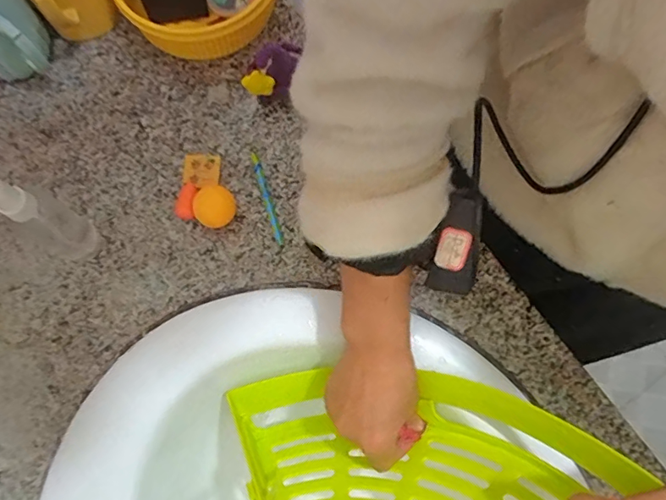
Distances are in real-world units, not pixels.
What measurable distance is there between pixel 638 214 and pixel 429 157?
6.08 inches

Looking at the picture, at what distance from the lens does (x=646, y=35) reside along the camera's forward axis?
0.197m

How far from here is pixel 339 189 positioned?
304mm

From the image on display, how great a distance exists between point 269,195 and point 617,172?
285 mm

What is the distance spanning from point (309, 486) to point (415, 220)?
259 millimetres

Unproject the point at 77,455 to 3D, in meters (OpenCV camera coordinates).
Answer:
(-0.215, 0.173, 0.396)

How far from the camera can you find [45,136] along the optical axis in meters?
0.478

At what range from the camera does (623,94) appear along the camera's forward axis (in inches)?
12.47

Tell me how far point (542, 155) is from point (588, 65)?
7.3 cm

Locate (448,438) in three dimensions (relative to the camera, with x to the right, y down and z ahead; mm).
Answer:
(101, 166, 434)

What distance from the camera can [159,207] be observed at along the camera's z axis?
18.40 inches

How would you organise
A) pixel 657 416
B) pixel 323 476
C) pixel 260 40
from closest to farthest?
pixel 323 476
pixel 260 40
pixel 657 416

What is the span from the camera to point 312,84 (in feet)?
0.929

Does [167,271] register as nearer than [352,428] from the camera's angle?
No

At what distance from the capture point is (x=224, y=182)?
47.5 centimetres

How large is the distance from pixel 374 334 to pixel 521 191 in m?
0.187

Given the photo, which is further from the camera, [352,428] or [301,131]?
[301,131]

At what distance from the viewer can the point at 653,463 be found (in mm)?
431

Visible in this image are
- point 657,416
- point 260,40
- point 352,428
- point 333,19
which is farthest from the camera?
point 657,416

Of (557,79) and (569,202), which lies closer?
(557,79)

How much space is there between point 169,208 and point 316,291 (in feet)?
0.540

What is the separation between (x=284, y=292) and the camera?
1.472 ft

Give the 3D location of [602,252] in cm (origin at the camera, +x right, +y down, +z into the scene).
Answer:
(20.6, 0.2, 39.0)
